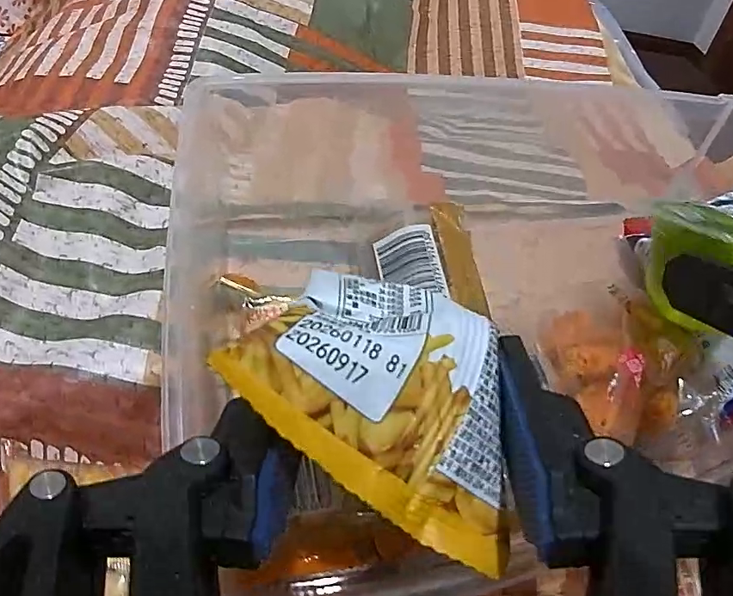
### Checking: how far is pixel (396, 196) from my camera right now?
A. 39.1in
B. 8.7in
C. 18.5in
B

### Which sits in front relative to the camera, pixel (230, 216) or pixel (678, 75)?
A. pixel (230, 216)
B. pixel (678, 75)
A

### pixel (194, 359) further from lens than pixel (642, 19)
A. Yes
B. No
B

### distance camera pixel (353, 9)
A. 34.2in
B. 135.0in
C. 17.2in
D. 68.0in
C

